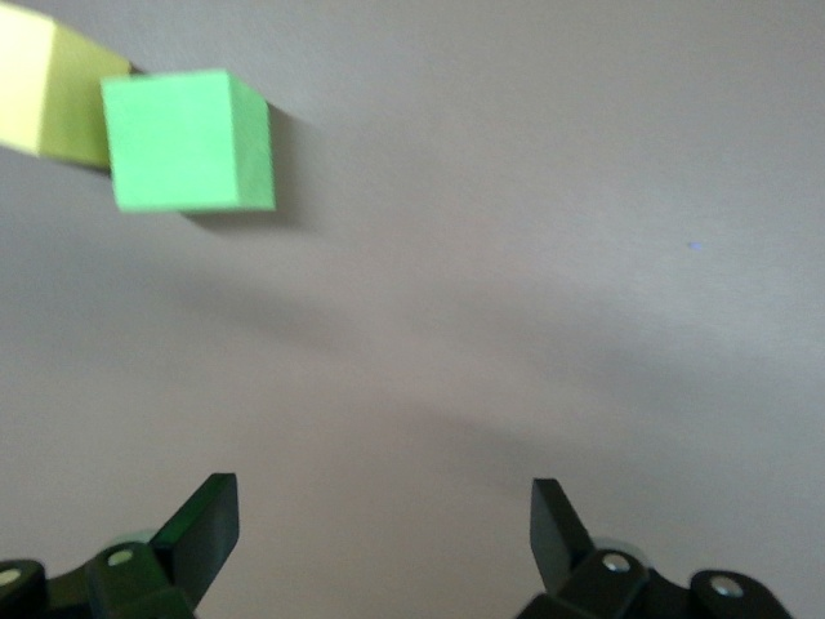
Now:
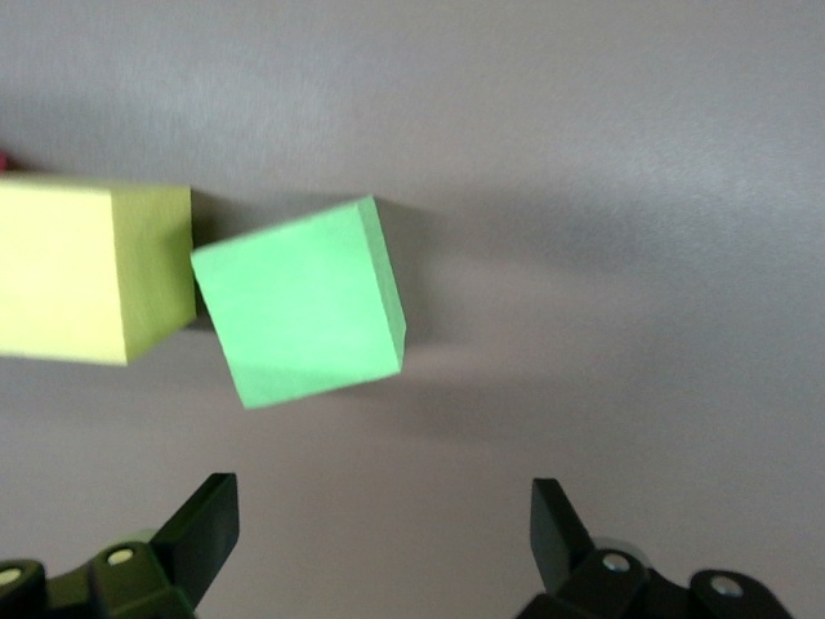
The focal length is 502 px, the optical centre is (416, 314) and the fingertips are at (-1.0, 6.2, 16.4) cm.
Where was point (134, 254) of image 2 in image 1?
[65, 81]
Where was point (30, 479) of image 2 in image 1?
out of view
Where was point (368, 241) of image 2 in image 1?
[230, 98]
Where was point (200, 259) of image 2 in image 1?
[107, 85]
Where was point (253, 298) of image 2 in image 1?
[140, 124]
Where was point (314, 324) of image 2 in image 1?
[181, 152]
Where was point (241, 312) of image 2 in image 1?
[130, 133]
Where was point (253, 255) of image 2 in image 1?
[146, 91]
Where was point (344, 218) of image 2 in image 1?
[216, 77]
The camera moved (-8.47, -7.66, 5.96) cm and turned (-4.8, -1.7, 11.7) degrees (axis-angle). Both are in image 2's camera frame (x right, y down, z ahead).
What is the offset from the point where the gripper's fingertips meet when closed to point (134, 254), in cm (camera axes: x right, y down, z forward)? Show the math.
Same point in image 1: (65, 81)
Lens distortion: small
With the camera's turn undone = (65, 81) rotated by (4.8, 1.7, -11.7) degrees = (30, 111)
Shift in y = 111 - 254 = -143 px
Pixels from centre = 111 - 314 = -203 px
Depth = (focal length * move down - pixels from centre * move ahead) / shift = (502 * (-7.66) - (-203) * 5.96) / (-143) = (-3845.32 - (-1209.88)) / (-143) = -2635.44 / (-143) = 18.4 cm
Right of the camera = (x - centre x) * depth / focal length = (134 - 416) * 18.4 / 502 = -10.3 cm
Down from the camera = (y - centre y) * depth / focal length = (254 - 314) * 18.4 / 502 = -2.2 cm
Offset = (right, down, depth) - fingertips = (-10.3, -2.2, 18.4) - (-1.0, 6.2, 16.4) = (-9.3, -8.4, 2.0) cm
Between the fingers? no
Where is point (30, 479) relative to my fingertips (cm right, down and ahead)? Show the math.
Same point in image 1: out of view, so can't triangulate
Estimated depth ~ 25.7 cm
Right of the camera ~ -20.0 cm
Down from the camera ~ 8.5 cm
Offset = (right, down, depth) - fingertips = (-20.0, 8.5, 25.7) - (-1.0, 6.2, 16.4) = (-19.0, 2.3, 9.3) cm
Between the fingers? no
